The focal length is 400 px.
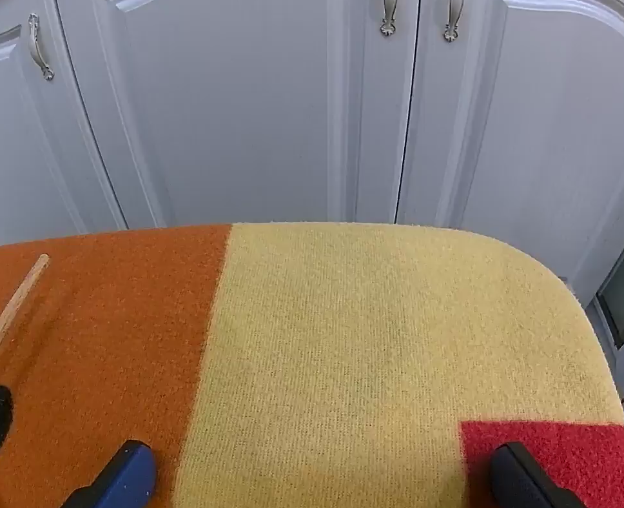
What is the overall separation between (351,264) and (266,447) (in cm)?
7.8

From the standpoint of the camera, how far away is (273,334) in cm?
13.2

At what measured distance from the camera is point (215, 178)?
0.564m

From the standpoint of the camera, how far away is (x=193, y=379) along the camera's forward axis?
120 mm

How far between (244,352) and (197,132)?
0.453 m

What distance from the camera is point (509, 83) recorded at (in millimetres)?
427

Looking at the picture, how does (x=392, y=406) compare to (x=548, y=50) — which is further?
(x=548, y=50)

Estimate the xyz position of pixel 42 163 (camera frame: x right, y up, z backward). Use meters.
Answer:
(-0.437, 0.172, -0.538)

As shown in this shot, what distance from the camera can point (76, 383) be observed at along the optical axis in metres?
0.119

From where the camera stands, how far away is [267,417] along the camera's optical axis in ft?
0.361

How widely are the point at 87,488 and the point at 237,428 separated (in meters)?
0.048

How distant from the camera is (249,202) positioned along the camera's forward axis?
59.3 cm

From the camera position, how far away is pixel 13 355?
0.129 metres

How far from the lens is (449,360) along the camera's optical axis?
0.400 ft

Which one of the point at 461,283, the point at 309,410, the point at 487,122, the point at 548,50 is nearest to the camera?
the point at 309,410

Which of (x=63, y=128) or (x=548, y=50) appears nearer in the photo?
(x=548, y=50)

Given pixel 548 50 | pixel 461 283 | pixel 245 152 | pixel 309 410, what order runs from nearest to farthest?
pixel 309 410 → pixel 461 283 → pixel 548 50 → pixel 245 152

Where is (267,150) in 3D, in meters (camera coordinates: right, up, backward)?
(-0.060, 0.142, -0.528)

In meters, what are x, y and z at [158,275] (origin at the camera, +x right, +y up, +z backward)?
(-0.063, -0.007, -0.156)

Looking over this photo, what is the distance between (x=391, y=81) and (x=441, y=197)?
193 mm

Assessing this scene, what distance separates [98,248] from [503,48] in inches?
18.48

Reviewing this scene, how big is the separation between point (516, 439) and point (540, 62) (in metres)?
0.480

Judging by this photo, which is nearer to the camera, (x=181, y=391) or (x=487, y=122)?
(x=181, y=391)
